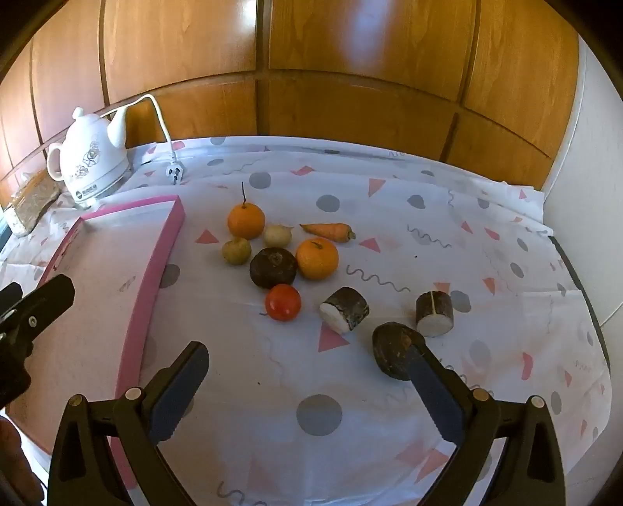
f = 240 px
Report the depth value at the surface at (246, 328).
18.2 centimeters.
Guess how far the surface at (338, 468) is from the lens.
11.5 centimeters.
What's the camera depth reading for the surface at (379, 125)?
38.0 centimeters.
